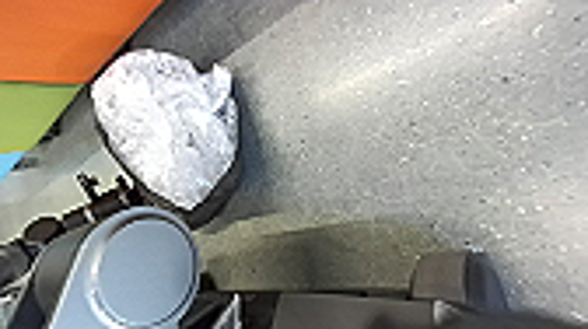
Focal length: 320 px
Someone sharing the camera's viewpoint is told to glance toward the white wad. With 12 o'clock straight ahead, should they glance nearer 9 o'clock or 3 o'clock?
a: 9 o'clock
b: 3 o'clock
a
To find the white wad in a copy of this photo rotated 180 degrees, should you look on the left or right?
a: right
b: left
a
